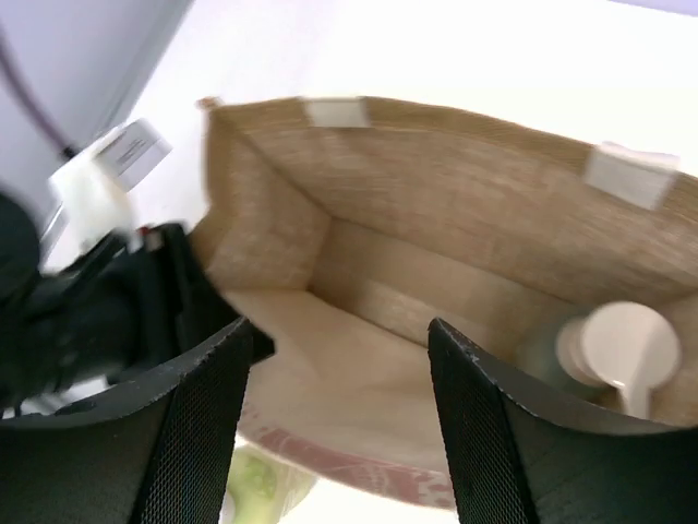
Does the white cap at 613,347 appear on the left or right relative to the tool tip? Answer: It's right for the white cap at 613,347.
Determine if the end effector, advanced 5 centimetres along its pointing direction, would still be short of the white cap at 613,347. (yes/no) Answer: No.
